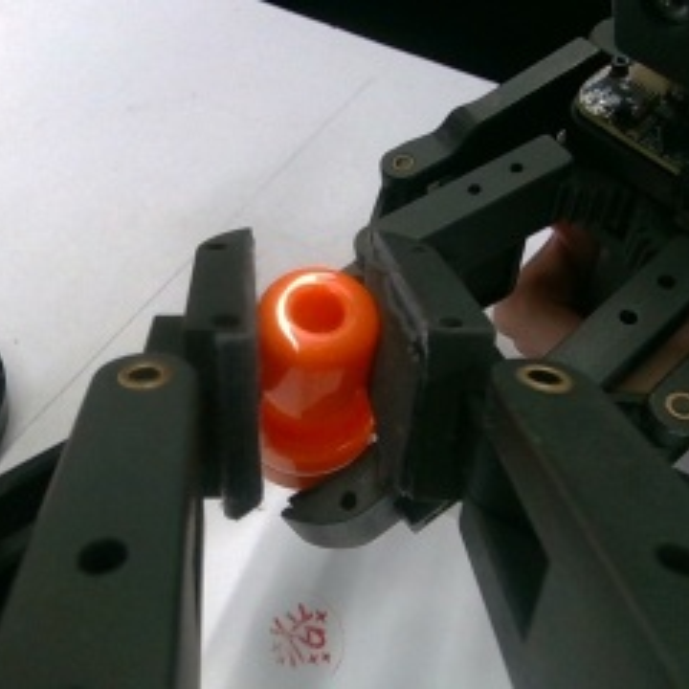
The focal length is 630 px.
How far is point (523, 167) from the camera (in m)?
0.132
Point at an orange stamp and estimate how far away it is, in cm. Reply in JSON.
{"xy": [314, 377], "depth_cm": 9.5}
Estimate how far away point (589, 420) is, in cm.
6.6
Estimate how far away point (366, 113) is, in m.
0.359
